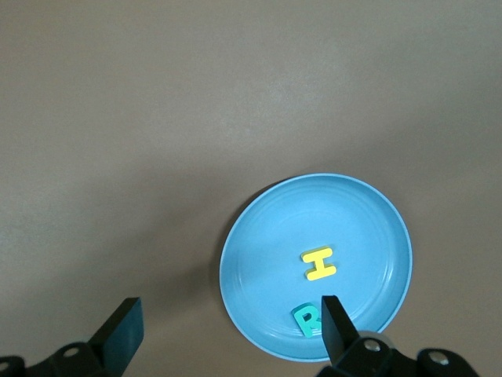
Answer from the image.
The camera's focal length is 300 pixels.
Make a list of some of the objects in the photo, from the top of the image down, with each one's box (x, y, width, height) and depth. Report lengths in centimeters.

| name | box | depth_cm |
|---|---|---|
| blue plate | [220, 174, 192, 188] | 31.6 |
| yellow letter I | [301, 247, 35, 34] | 31.5 |
| teal letter R | [292, 303, 30, 35] | 32.7 |

